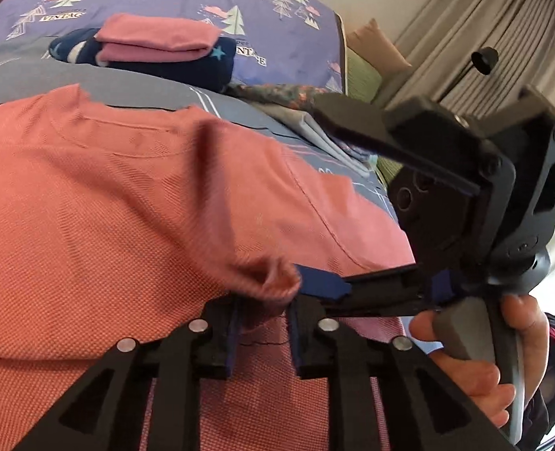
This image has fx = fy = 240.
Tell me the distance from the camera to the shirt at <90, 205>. 9.5 cm
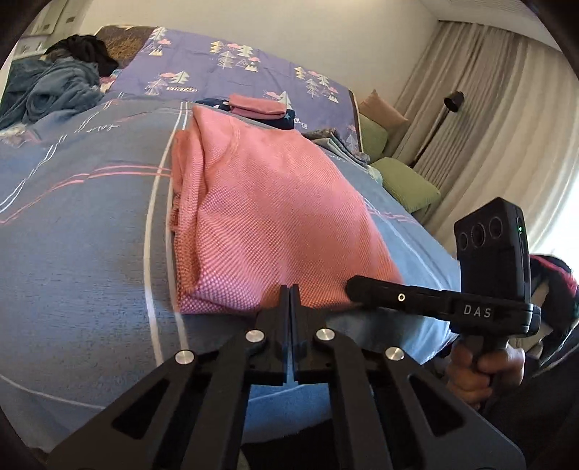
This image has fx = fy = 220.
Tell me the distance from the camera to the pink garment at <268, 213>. 14.7 cm
